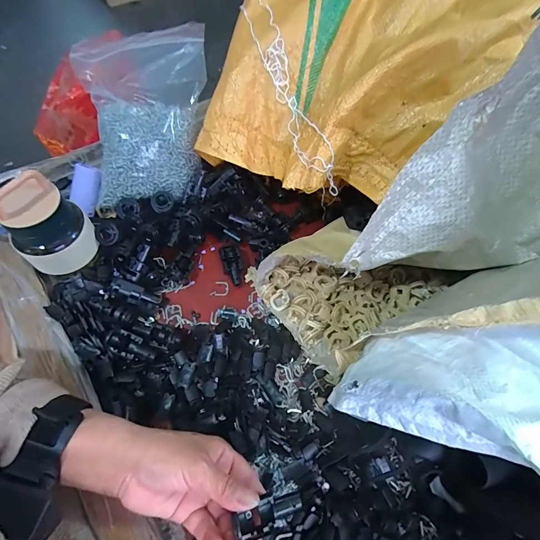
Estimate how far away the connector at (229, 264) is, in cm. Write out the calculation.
Edge pixels: (227, 244), (237, 286)
Real size ≈ 5.4 cm
Size in pixels = √((237 - 227)² + (286 - 244)²) = 43 px
Focal length ≈ 330 px
Distance from the camera = focal length · real size / size in pixels = 330 · 5.4 / 43 = 41.4 cm
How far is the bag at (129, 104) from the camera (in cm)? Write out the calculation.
Edge pixels: (139, 32), (139, 199)
Real size ≈ 20.5 cm
Size in pixels = 199 - 32 = 167 px
Distance from the camera = focal length · real size / size in pixels = 330 · 20.5 / 167 = 40.5 cm
